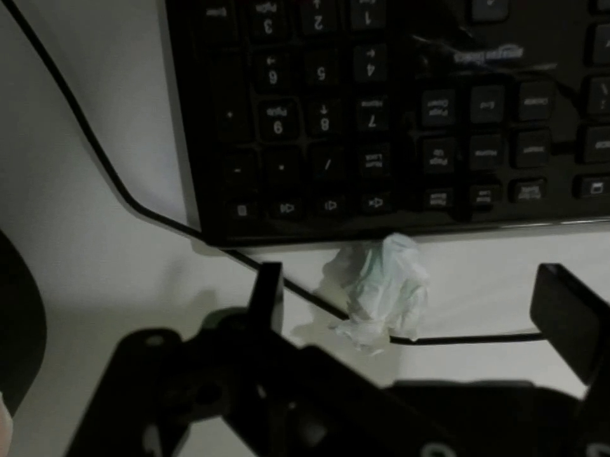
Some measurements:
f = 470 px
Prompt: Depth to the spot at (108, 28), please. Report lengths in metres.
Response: 0.197m

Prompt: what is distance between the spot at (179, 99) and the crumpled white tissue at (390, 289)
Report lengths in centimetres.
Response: 11.8cm

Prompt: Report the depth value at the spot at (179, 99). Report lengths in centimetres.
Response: 19.3cm

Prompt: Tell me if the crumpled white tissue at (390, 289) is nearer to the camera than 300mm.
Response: yes

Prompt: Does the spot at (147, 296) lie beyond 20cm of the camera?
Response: yes

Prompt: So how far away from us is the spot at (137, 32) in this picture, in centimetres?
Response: 19.7cm

